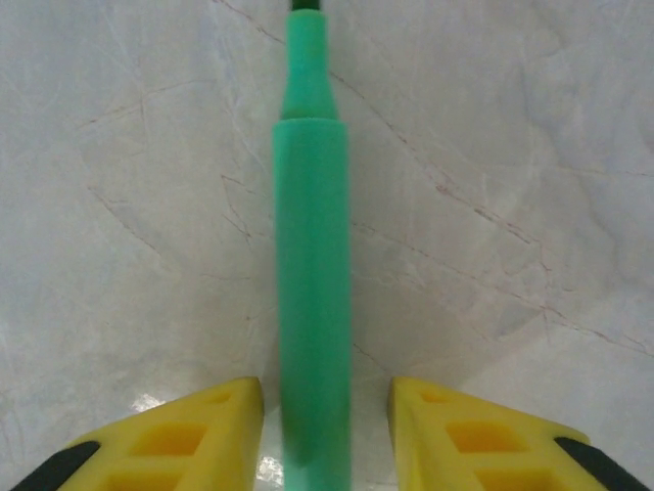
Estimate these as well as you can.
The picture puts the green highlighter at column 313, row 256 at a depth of 0.076 meters.
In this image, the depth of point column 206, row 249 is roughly 0.089 meters.
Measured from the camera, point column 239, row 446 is 0.071 meters away.
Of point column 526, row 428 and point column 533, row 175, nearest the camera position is point column 526, row 428.
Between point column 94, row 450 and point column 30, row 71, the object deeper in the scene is point column 30, row 71.
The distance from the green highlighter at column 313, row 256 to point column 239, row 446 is 0.037 meters.
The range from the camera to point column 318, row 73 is 0.075 meters.
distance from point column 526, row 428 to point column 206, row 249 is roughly 0.070 meters
